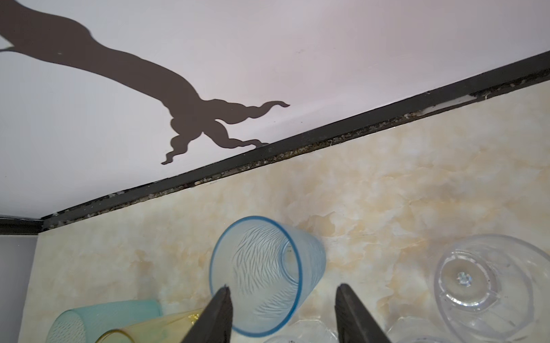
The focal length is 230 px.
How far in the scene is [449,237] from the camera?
0.813 feet

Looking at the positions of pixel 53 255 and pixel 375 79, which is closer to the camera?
pixel 375 79

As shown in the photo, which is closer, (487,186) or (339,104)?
(487,186)

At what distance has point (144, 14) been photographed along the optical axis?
0.640 feet

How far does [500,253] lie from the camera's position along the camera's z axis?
8.96 inches

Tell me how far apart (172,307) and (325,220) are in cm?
27.5

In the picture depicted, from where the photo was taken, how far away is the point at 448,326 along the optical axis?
228mm

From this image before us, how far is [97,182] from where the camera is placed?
0.465 metres

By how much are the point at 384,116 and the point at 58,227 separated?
2.438ft

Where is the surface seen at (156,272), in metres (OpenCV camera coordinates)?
(-0.200, 0.160, 0.399)

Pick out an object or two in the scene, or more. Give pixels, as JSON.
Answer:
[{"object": "blue glass", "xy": [259, 277]}]

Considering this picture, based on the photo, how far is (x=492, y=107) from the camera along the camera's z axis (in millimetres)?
259

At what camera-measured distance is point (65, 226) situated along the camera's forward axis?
1.738 feet

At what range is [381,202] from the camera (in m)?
0.284

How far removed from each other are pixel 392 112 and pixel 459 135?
8.5 cm

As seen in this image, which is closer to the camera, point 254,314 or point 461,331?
point 254,314

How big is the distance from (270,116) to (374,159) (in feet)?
0.516

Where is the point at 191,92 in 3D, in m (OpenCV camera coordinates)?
(-0.103, -0.092, 0.286)
